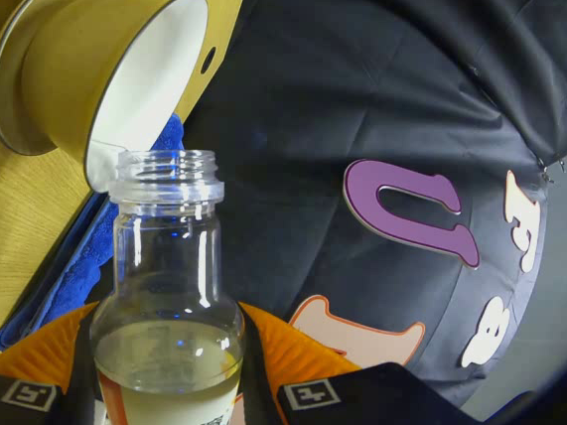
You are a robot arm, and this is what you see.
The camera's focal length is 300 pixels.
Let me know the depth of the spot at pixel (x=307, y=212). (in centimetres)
Roughly 54.9 centimetres from the viewpoint.
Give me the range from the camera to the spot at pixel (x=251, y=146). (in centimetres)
It's roughly 56.4 centimetres from the lens.
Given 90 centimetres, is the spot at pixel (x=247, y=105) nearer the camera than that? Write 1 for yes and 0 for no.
1
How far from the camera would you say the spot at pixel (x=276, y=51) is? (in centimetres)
About 52.9 centimetres.
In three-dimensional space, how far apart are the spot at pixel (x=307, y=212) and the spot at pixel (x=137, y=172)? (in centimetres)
Roughly 47.5 centimetres.
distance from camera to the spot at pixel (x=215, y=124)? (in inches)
21.7 inches or so.
